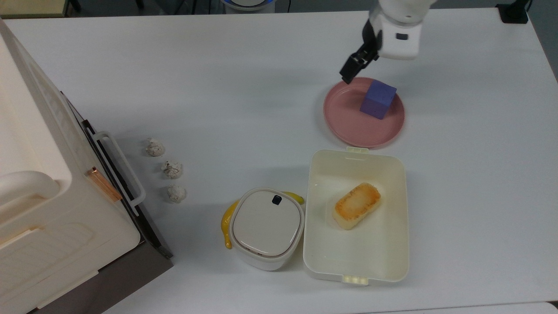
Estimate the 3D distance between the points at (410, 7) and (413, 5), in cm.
0.5
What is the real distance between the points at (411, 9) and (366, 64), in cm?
17.0
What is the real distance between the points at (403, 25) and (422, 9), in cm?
3.7
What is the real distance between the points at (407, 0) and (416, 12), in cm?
3.8
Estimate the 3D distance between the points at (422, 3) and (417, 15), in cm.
3.3
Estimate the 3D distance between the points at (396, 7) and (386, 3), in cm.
1.9
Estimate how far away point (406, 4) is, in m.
0.60
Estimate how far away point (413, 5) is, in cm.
60.0
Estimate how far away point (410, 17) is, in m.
0.63
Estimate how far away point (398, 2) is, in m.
0.61
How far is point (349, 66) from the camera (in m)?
0.76
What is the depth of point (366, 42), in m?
0.73
